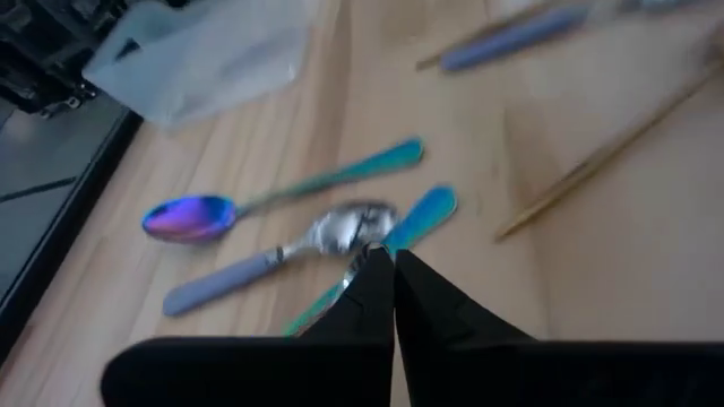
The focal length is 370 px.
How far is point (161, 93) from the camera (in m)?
0.348
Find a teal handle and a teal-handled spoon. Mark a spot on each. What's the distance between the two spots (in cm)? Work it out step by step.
Teal handle: at (436, 207), depth ≈ 20.1 cm
Teal-handled spoon: at (189, 219), depth ≈ 25.0 cm
Offset across the image ≈ 15.9 cm
Depth offset = 25.0 - 20.1 = 4.9 cm
Straight-line distance = √(offset across the image² + depth offset²) = √(15.9² + 4.9²) = 16.6 cm
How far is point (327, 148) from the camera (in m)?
0.267
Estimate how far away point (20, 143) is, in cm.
341.3
